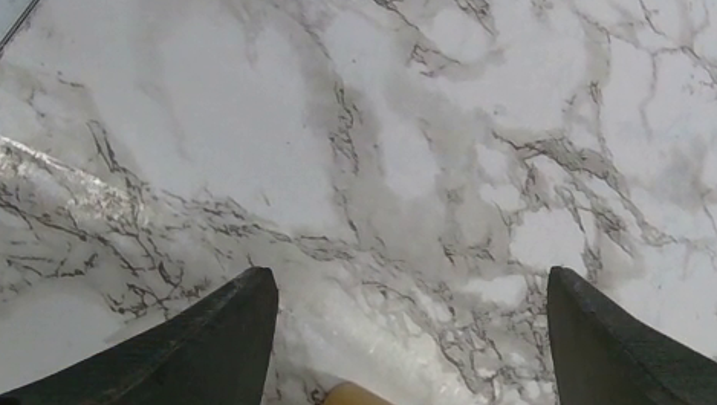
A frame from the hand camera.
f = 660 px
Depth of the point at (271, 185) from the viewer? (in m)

The depth is 0.295 m.

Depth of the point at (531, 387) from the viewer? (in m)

The depth is 0.355 m.

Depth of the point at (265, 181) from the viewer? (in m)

The depth is 0.294 m.

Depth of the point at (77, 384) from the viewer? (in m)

The depth is 0.087 m.

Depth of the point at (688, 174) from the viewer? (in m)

The depth is 0.411 m.

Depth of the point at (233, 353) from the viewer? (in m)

The depth is 0.118 m.

